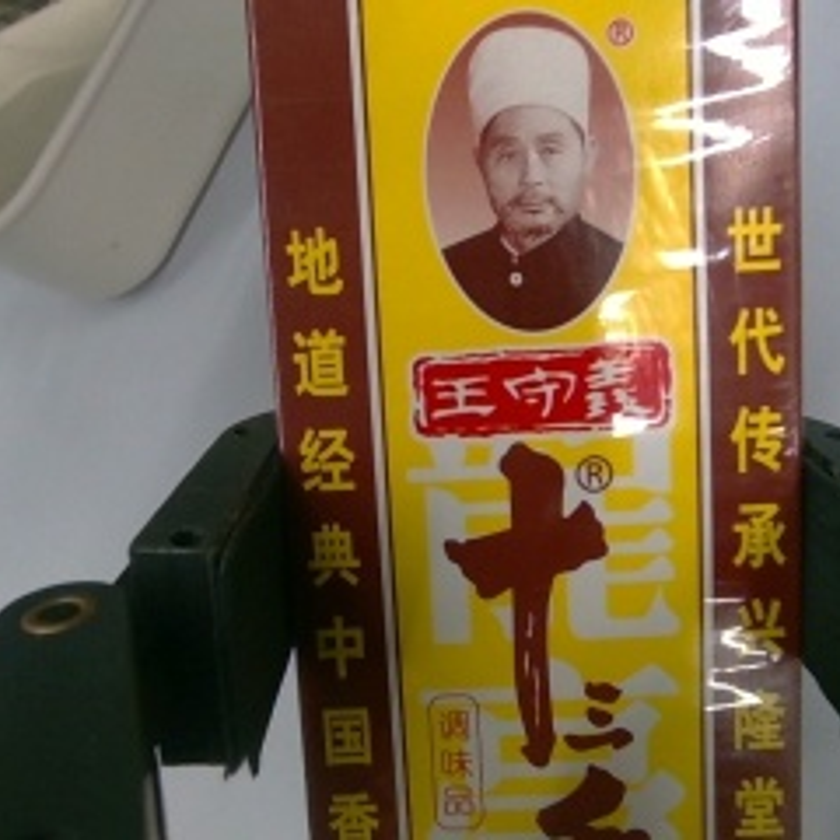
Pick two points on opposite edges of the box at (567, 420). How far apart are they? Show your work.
True size ~ 5.2 cm
Endpoints: (281, 420), (799, 420)
Size in pixels = 799 - 281 = 518 px
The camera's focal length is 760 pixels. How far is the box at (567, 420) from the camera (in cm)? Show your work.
Depth = focal length * true size / size in pixels = 760 * 5.2 / 518 = 7.6 cm
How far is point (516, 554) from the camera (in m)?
0.077
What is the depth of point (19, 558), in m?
0.204
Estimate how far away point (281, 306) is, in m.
0.075
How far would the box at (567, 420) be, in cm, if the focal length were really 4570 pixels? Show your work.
Depth = focal length * true size / size in pixels = 4570 * 5.2 / 518 = 45.9 cm
